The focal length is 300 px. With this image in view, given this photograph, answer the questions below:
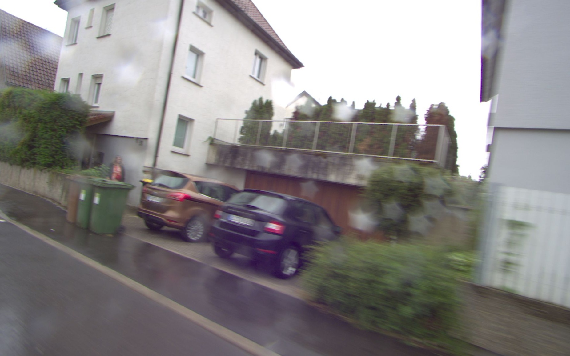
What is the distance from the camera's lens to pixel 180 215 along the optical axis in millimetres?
6716

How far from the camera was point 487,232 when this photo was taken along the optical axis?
345 cm

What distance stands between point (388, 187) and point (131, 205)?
28.0 ft

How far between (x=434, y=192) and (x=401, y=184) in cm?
56

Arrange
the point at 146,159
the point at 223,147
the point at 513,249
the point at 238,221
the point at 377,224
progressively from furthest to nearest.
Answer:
1. the point at 223,147
2. the point at 146,159
3. the point at 377,224
4. the point at 238,221
5. the point at 513,249

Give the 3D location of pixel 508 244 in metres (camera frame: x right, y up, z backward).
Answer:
(2.22, -0.63, -3.03)

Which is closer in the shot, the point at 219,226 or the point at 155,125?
the point at 219,226

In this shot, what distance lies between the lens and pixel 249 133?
40.5 feet

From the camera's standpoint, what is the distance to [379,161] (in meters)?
8.60

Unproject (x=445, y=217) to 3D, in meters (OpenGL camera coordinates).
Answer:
(3.00, -0.70, -5.70)

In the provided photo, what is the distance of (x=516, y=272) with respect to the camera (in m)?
2.96

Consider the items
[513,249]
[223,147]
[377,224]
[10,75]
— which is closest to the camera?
[513,249]

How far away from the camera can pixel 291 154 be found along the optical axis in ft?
33.4

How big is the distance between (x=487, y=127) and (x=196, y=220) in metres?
6.05

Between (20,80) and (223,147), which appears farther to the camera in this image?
(20,80)

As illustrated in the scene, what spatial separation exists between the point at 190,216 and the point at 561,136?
6866 mm

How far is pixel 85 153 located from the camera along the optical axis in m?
12.7

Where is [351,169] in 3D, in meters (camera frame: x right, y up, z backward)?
(1.95, 0.25, -9.00)

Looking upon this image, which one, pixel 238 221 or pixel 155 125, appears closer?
pixel 238 221

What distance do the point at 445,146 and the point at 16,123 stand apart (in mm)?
13531

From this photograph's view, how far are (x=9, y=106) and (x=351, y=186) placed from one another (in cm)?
1182

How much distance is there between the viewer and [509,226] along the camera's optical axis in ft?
10.00

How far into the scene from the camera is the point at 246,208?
17.2ft
